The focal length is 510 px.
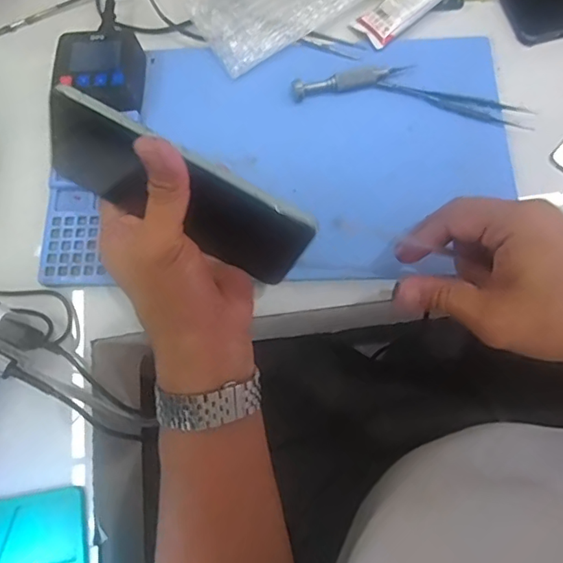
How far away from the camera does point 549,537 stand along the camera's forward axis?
0.290 meters

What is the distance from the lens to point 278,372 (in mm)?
554

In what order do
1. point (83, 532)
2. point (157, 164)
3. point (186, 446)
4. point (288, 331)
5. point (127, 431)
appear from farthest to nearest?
point (288, 331)
point (127, 431)
point (83, 532)
point (186, 446)
point (157, 164)

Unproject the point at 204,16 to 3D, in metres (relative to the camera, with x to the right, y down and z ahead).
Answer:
(-0.068, -0.233, 0.427)

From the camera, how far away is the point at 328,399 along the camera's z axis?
559 millimetres

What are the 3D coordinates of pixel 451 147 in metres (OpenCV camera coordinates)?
(0.143, -0.114, 0.422)

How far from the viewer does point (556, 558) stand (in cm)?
27.4

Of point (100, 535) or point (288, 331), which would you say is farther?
point (288, 331)

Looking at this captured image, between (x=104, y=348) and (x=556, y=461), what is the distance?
1.098 feet

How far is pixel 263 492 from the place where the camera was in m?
0.332

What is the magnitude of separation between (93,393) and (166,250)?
0.175 meters

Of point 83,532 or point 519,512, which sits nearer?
point 519,512

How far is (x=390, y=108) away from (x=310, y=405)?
31.1 cm

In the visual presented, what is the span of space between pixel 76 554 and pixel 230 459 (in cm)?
13.4

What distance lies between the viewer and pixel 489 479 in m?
0.356

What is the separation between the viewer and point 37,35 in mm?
473

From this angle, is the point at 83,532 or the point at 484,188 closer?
the point at 83,532

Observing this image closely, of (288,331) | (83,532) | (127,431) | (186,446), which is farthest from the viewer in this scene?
(288,331)

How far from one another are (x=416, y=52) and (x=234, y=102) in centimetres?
16.8

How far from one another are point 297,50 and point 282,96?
0.050 metres

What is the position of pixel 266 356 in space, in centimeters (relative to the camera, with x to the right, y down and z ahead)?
(-1.6, 7.8, 55.5)

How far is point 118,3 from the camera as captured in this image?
47.5 cm

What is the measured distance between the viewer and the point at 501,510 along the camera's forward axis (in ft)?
1.060
